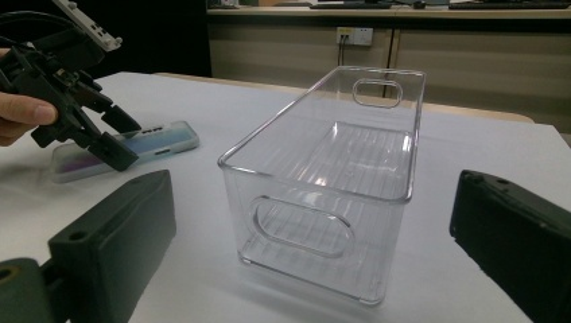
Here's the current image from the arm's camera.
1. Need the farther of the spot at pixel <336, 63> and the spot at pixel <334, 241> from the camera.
spot at pixel <336, 63>
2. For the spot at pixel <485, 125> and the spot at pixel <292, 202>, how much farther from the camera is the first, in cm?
22.0
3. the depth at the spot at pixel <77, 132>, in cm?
25.0
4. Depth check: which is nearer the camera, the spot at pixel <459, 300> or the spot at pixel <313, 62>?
spot at pixel <459, 300>
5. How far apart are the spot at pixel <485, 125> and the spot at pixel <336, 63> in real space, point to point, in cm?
124.7
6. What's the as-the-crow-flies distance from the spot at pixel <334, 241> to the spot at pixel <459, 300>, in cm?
8.6
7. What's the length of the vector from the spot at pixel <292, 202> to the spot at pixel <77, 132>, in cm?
21.4
